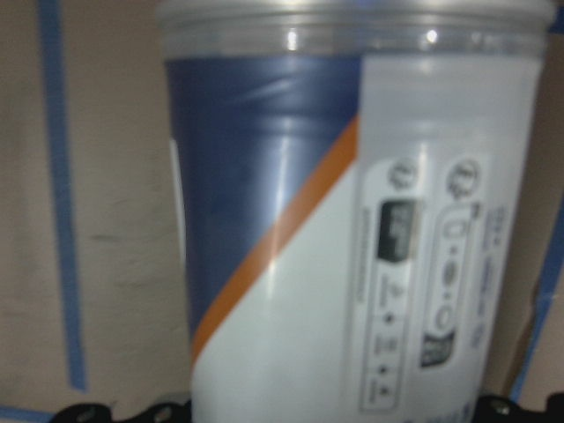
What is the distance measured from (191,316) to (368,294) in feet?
0.172

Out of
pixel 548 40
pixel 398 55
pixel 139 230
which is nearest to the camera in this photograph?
pixel 398 55

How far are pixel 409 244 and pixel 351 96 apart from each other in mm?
37

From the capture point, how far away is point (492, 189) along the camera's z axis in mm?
100

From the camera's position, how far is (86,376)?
0.743 ft

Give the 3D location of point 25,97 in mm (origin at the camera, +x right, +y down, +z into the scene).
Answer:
(-116, -52, 183)

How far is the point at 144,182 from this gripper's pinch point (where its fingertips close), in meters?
0.111

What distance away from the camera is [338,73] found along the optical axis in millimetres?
82

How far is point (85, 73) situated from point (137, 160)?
0.141 feet

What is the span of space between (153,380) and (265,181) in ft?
0.585

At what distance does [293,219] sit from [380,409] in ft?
0.182

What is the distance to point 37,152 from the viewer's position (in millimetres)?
190

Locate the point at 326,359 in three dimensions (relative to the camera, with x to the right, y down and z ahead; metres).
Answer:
(0.010, 0.035, 0.097)

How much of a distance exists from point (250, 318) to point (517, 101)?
3.23 inches

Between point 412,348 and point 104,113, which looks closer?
point 412,348

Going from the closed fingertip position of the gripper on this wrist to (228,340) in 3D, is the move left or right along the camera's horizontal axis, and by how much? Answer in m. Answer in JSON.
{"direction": "left", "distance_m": 0.026}

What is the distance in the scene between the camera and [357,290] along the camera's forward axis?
0.094m

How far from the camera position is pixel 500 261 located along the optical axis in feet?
0.396

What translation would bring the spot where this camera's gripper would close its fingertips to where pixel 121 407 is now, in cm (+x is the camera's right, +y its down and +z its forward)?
(-10.4, 5.3, 7.1)

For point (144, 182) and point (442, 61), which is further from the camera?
point (144, 182)

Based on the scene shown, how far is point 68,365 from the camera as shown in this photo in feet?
0.737

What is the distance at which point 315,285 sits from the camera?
0.308ft

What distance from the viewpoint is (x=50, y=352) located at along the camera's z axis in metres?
0.223

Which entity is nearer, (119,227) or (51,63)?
(51,63)

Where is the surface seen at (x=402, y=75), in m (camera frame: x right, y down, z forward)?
(0.024, -0.027, 0.081)

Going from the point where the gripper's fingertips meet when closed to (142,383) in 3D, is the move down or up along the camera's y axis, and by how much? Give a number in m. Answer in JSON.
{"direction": "down", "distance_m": 0.037}

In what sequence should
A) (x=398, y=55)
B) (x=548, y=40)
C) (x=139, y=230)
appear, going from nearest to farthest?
(x=398, y=55), (x=548, y=40), (x=139, y=230)
